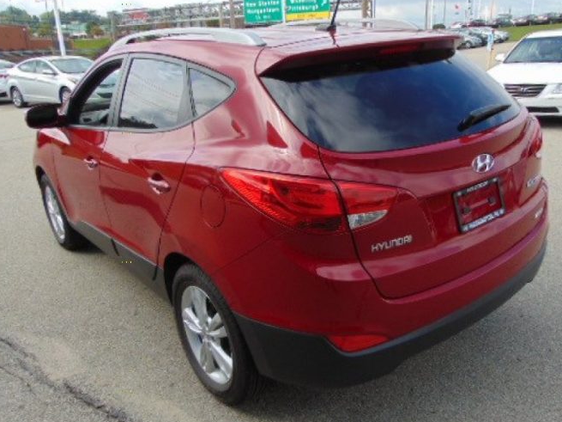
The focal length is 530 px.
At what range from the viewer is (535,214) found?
2.69 m

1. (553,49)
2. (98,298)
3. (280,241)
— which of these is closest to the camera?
(280,241)

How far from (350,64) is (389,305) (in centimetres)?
105

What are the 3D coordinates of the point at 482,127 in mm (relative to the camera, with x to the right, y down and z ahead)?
(913, -377, 2391)

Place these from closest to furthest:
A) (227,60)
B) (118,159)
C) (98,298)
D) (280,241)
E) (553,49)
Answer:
(280,241) < (227,60) < (118,159) < (98,298) < (553,49)

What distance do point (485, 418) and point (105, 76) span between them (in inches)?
121

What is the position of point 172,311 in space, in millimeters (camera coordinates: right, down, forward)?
(-738, 681, 3613)

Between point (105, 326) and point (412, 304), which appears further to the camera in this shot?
point (105, 326)

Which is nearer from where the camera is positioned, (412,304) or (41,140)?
(412,304)

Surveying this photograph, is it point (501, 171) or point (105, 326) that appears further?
point (105, 326)

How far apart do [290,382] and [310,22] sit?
7.59 feet

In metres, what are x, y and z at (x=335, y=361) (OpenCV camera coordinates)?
(0.21, 0.60, 2.10)

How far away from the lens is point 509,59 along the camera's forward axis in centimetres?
1019

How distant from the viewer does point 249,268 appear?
2163 millimetres

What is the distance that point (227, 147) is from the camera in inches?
89.7

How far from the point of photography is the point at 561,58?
962 cm

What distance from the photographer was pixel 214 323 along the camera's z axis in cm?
257

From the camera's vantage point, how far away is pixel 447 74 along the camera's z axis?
2569 millimetres

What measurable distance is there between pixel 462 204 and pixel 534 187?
750 mm

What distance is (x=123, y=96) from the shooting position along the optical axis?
3262 millimetres

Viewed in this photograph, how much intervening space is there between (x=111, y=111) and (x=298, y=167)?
5.92 feet

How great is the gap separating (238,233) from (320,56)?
833mm

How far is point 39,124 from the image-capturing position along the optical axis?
3897 millimetres
